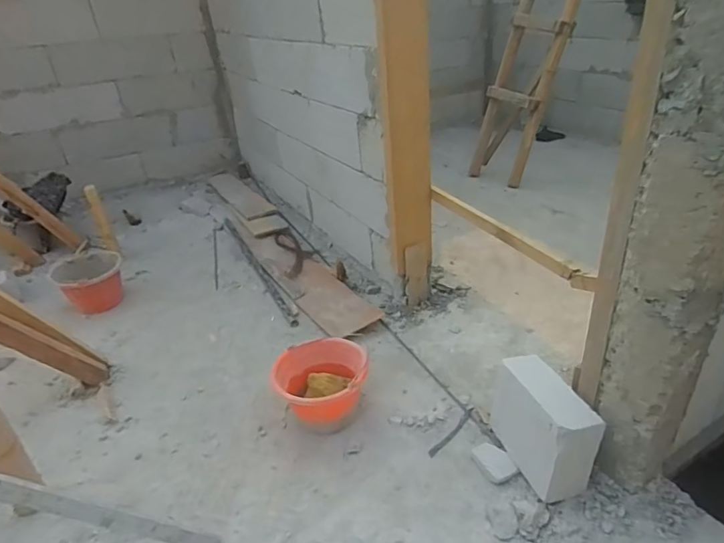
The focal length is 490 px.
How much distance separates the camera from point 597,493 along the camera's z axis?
1.029m

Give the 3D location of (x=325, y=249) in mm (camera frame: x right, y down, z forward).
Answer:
(-169, -104, 2298)

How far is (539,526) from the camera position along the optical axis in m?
0.977

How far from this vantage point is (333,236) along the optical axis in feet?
7.369

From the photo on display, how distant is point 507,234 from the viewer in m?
1.357

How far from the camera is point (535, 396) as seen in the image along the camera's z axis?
3.320ft

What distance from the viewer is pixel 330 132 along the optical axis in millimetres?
1943

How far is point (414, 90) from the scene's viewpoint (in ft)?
4.797

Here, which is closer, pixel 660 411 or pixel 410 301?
pixel 660 411

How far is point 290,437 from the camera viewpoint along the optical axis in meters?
1.288

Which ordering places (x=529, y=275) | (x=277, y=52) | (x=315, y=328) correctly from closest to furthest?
(x=315, y=328), (x=529, y=275), (x=277, y=52)

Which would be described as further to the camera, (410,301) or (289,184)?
(289,184)

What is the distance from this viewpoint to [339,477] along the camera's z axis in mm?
1166

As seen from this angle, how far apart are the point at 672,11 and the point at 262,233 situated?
1.998 metres

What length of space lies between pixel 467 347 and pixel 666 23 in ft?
3.441

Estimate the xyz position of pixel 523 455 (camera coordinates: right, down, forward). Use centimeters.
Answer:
(35.9, 41.0, 107.2)

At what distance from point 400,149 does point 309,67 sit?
64.8 cm

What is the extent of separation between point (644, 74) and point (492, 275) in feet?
4.107

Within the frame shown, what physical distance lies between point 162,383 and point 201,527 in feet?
1.877

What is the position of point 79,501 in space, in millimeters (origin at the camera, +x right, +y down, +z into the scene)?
(-650, 533, 1178)

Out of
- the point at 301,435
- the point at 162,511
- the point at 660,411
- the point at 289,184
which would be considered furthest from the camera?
the point at 289,184

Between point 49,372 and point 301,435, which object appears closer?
point 301,435

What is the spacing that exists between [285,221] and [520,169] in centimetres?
136.7
